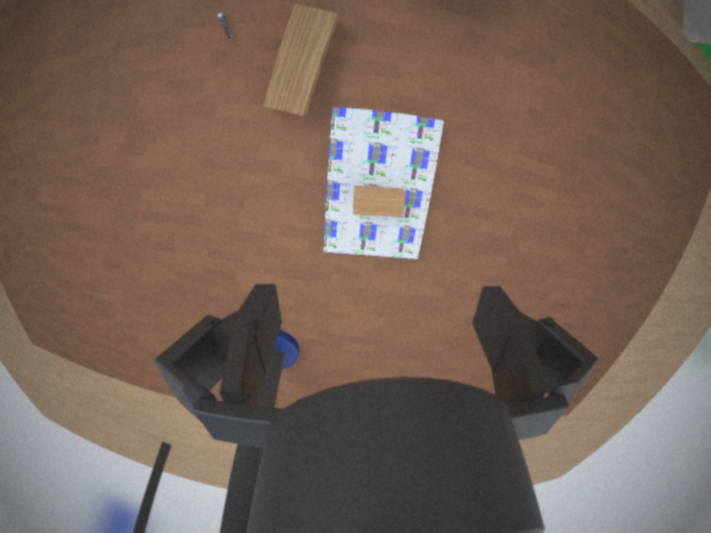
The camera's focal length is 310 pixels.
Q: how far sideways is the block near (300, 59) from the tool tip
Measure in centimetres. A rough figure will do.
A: About 7 centimetres left, I think.
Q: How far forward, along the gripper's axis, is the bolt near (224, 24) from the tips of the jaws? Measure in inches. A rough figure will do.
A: 10 inches from the fingertips.
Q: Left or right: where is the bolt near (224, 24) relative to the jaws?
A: From what I can see, left.
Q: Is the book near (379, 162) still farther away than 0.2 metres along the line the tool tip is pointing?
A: yes
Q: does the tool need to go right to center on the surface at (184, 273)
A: no
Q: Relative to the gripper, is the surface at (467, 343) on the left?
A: no
